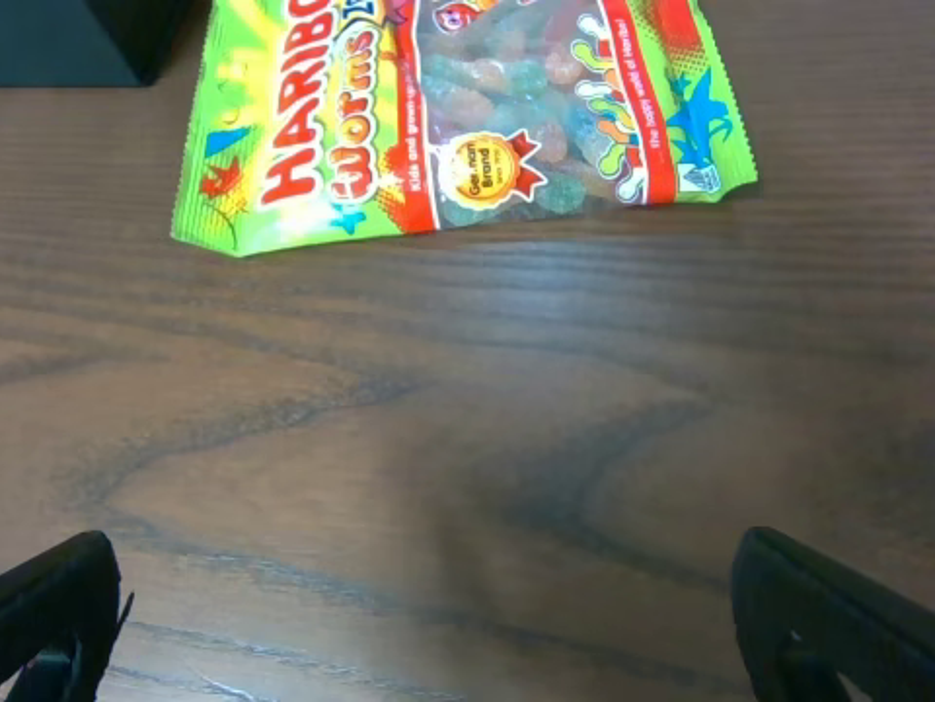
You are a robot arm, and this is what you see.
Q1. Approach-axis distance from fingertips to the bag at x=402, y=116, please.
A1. roughly 154 mm

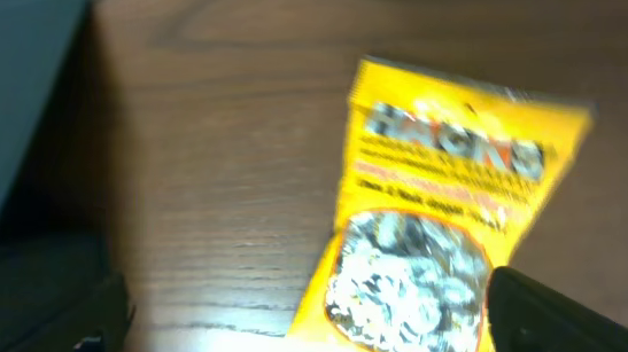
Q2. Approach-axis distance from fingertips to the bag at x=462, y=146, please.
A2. roughly 104 mm

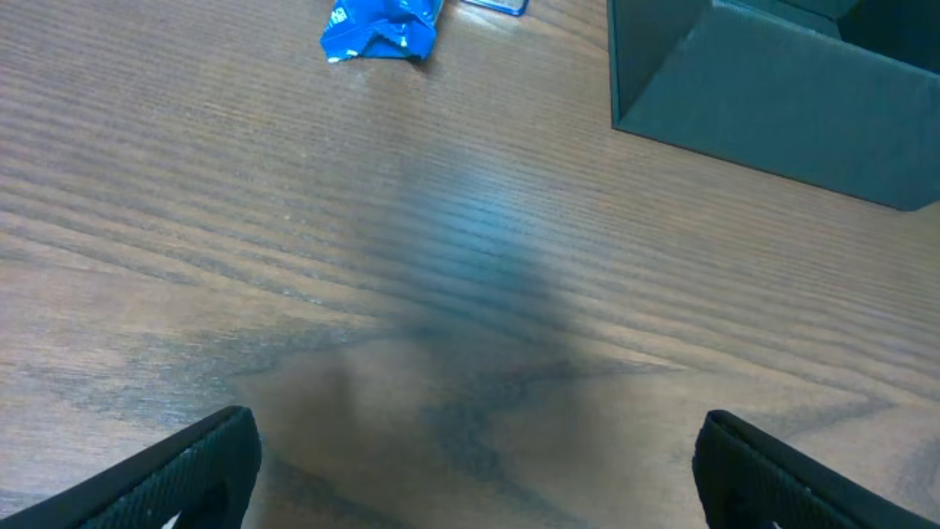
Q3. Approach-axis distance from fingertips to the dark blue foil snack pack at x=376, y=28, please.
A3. roughly 185 mm

